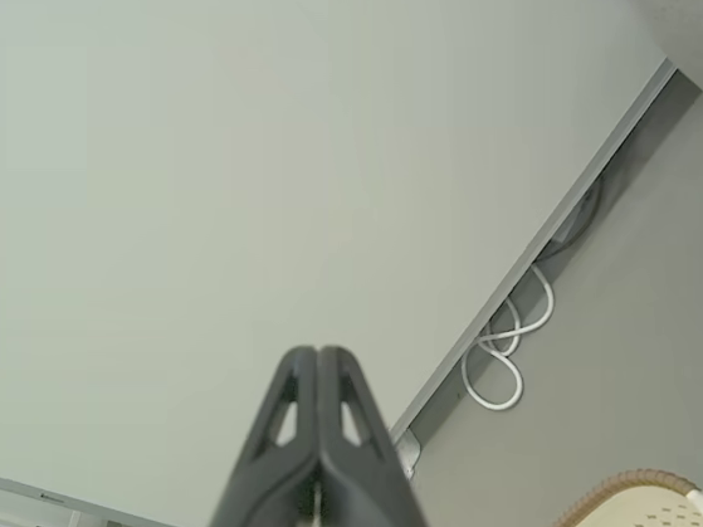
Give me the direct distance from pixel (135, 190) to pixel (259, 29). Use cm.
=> approximately 21.8 centimetres
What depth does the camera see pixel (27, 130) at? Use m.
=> approximately 0.642 metres
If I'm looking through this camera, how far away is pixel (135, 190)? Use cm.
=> approximately 68.6 centimetres
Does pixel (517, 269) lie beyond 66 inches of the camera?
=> no
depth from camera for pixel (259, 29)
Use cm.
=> approximately 63.5 centimetres
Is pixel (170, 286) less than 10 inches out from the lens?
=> no
